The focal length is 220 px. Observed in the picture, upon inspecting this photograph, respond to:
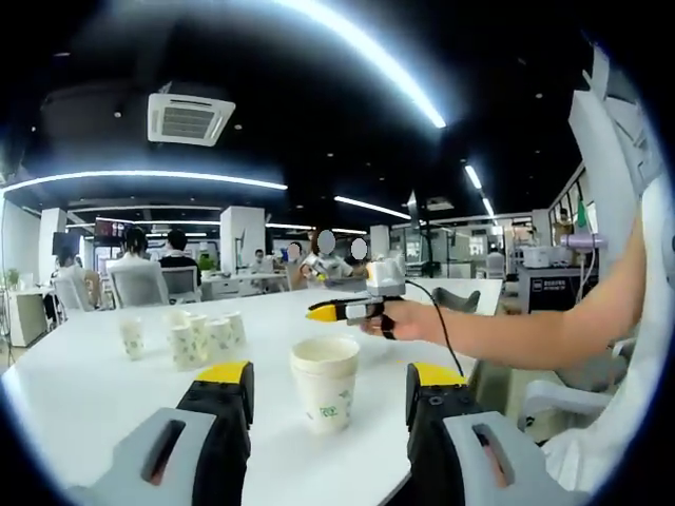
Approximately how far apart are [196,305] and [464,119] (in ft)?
11.001

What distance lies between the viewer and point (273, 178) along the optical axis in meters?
4.037

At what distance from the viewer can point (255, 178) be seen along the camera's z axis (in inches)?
155.45

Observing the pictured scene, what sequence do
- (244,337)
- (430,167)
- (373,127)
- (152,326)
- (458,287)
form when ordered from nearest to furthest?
(244,337) → (152,326) → (458,287) → (373,127) → (430,167)

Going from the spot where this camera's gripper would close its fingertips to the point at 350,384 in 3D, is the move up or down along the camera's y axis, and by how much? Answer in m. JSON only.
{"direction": "down", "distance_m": 0.069}

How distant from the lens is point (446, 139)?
2663mm

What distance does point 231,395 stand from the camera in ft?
0.239

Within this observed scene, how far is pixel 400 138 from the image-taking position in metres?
2.807

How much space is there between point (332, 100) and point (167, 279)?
2.571 meters

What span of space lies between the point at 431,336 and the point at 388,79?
2438 mm

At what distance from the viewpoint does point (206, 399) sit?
0.066 metres

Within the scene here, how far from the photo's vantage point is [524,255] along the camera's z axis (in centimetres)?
214.0

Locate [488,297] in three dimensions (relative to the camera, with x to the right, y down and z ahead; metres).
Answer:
(0.679, 0.149, 0.817)

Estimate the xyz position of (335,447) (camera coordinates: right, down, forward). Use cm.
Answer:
(0.0, 19.0, 17.5)

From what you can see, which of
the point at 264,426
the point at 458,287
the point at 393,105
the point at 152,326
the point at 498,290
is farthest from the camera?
the point at 393,105

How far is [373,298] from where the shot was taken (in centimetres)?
38.7

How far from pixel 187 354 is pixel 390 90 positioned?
2.683 metres

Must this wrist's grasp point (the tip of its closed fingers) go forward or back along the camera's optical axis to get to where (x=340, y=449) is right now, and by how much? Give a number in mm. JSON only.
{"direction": "forward", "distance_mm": 47}

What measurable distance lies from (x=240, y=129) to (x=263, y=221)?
3418 mm

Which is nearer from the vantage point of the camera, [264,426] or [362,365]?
[264,426]

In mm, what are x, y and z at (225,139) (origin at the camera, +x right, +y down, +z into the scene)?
(-1579, -1779, 2556)

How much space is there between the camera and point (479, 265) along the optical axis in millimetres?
4540

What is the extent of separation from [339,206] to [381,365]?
18.074 feet

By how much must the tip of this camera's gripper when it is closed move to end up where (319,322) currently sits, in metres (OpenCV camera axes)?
(-0.050, 0.130, 0.557)

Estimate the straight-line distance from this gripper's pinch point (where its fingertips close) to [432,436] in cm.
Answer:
7.9

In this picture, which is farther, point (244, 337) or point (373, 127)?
point (373, 127)

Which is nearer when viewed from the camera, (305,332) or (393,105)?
(305,332)
